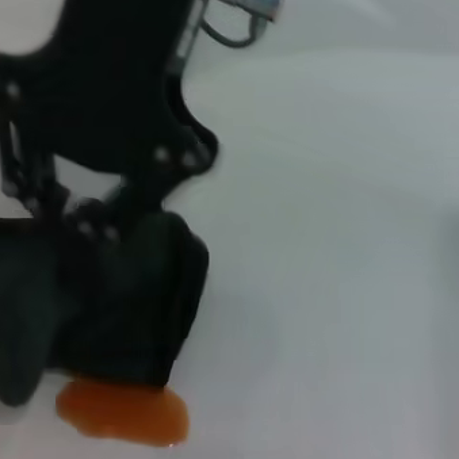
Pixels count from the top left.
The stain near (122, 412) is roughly 2.1 centimeters across.
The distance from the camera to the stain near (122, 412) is 31.1 centimeters.
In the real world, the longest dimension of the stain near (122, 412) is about 4.9 centimeters.
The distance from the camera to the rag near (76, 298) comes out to 30.4 centimeters.
